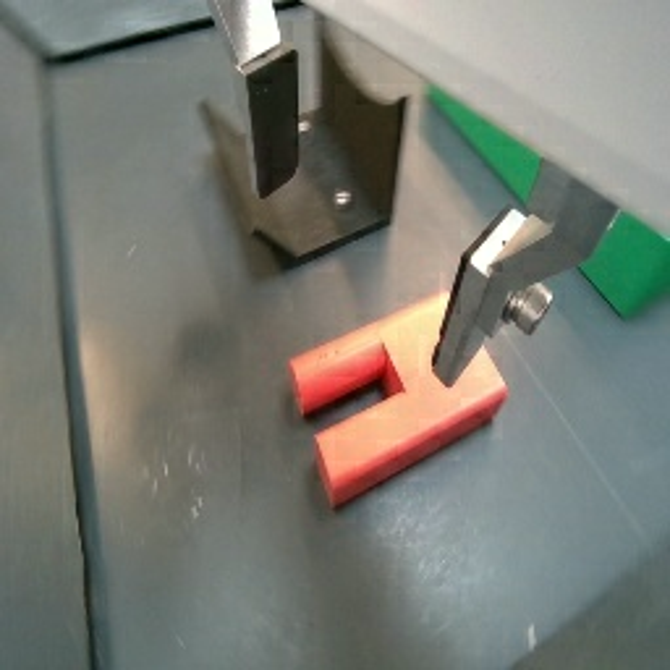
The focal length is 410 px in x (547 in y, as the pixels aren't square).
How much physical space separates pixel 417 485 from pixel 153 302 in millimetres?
186

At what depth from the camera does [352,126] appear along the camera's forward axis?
30.6cm

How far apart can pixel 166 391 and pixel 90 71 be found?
30.6 cm

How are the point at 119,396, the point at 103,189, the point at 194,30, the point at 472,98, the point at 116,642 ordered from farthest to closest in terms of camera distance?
the point at 194,30 → the point at 103,189 → the point at 119,396 → the point at 116,642 → the point at 472,98

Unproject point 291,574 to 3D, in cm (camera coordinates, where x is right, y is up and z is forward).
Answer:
(-1.7, -8.4, 19.3)

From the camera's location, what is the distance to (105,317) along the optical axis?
261 millimetres

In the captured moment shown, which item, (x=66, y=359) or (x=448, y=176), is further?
(x=448, y=176)

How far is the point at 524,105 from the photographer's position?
0.205 feet

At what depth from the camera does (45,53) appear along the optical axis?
0.401 metres

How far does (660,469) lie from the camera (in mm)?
218

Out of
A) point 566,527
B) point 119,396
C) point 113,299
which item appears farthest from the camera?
point 113,299

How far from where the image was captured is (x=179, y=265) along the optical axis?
11.13 inches

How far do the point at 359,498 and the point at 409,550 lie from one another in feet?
0.100

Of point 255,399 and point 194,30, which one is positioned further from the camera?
point 194,30

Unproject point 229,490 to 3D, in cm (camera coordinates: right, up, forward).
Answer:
(-5.1, -5.9, 21.1)

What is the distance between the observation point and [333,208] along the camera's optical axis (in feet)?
0.986

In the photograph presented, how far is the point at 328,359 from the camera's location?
0.721ft

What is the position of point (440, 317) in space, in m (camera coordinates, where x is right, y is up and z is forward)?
(0.065, 0.008, 0.233)

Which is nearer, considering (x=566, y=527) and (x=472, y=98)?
(x=472, y=98)

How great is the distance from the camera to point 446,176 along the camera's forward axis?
33.1 centimetres

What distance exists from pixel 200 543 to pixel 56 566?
0.060m

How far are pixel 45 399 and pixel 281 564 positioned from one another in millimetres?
140

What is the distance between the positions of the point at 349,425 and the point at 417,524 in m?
0.051
